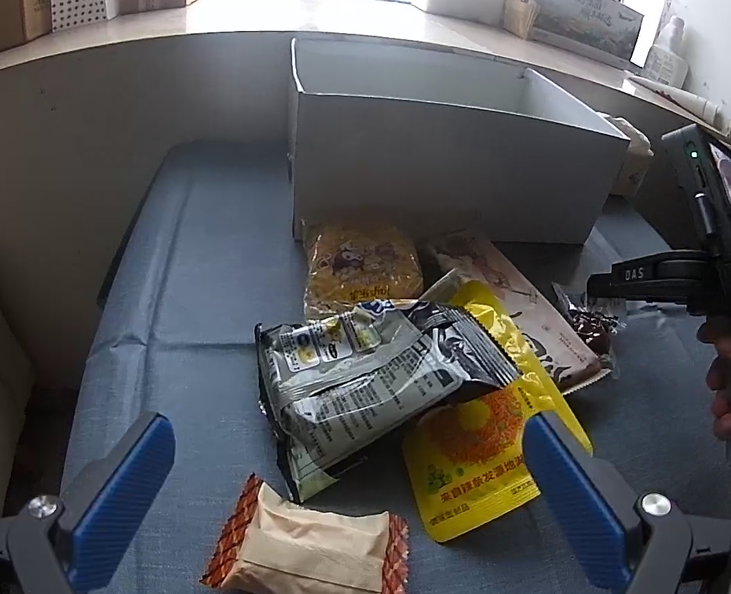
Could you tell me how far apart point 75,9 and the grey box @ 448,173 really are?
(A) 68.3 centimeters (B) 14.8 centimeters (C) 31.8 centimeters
(A)
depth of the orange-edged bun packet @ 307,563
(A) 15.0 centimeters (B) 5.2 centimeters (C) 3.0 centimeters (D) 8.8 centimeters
(A)
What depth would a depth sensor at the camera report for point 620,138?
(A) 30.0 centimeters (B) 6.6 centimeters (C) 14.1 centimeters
(A)
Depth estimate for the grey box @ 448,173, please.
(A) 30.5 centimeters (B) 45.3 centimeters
(A)
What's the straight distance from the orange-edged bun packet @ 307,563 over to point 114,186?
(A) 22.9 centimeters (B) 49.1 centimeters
(B)
